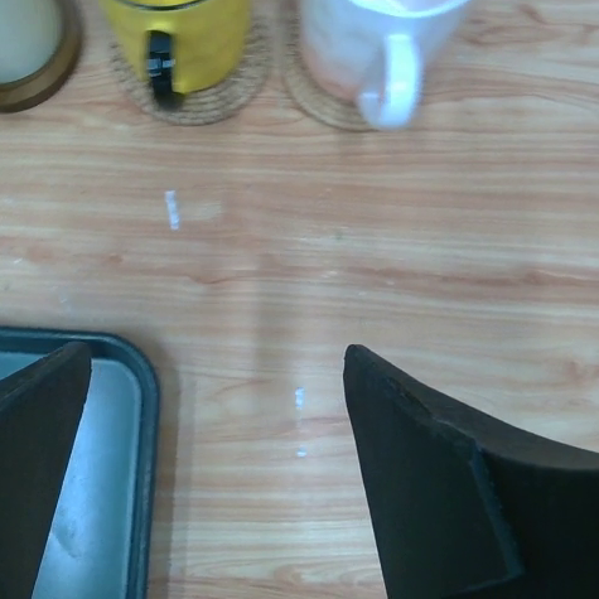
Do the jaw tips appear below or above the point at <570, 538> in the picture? In the picture, the jaw tips are above the point at <570, 538>.
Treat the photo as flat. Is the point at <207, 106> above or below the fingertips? The point at <207, 106> appears above the fingertips in the photo.
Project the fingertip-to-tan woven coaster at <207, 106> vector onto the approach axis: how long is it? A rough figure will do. Around 22 centimetres forward.
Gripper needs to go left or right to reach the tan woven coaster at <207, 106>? It's left for the tan woven coaster at <207, 106>.
